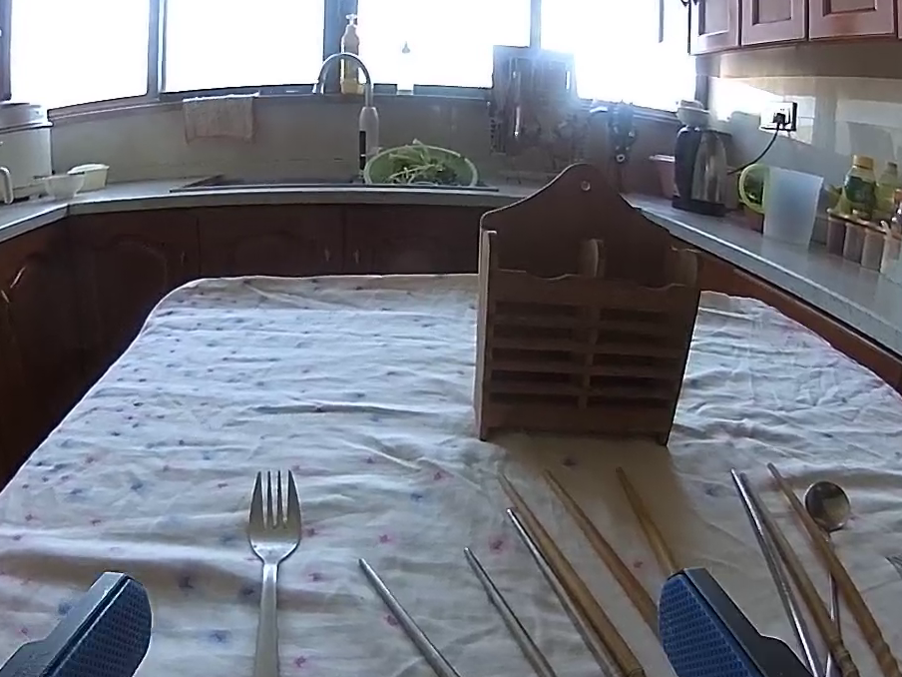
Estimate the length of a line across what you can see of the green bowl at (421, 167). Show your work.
Physical span: about 29.0 cm
Edge pixels: (367, 162), (474, 165)
Span in pixels = sqrt((474 - 367)^2 + (165 - 162)^2) = 107 px
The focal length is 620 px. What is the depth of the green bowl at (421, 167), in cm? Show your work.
Depth = focal length * physical span / span in pixels = 620 * 29.0 / 107 = 168.0 cm
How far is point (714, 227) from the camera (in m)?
1.179
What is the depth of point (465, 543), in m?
0.309
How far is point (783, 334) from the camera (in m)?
0.644
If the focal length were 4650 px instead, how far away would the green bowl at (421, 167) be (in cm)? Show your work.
Depth = focal length * physical span / span in pixels = 4650 * 29.0 / 107 = 1260.3 cm
